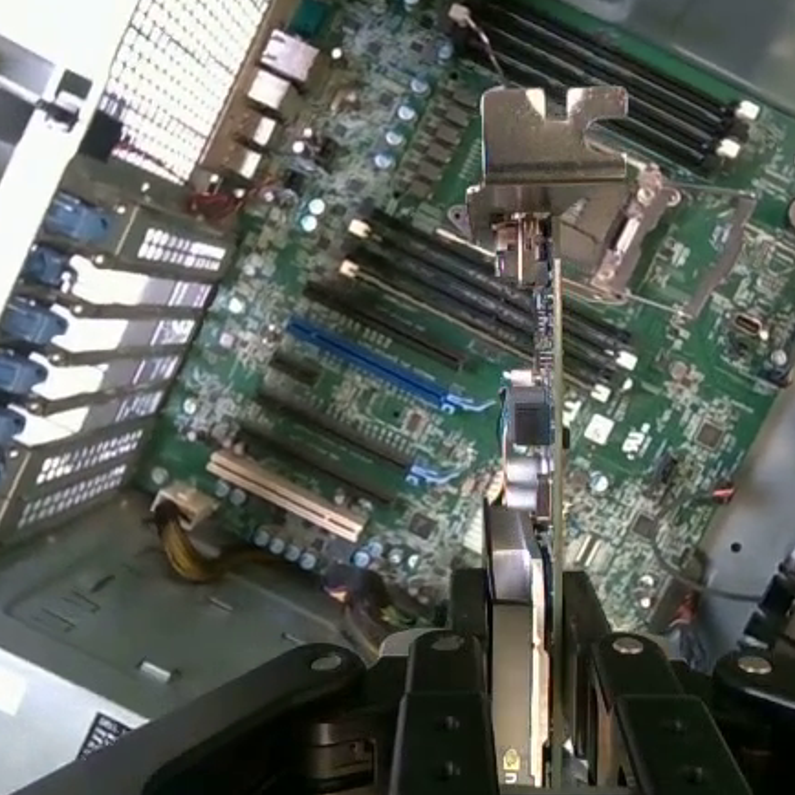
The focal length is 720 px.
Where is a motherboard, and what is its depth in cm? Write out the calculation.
Position in the image: (334, 409)
Edges: (250, 198), (754, 440)
Size in pixels = √((754 - 250)² + (440 - 198)²) = 559 px
Real size ≈ 28.8 cm
Distance = focal length × real size / size in pixels = 720 × 28.8 / 559 = 37.1 cm
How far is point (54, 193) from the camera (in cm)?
22.4
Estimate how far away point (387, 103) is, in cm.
36.6
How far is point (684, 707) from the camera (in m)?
0.086
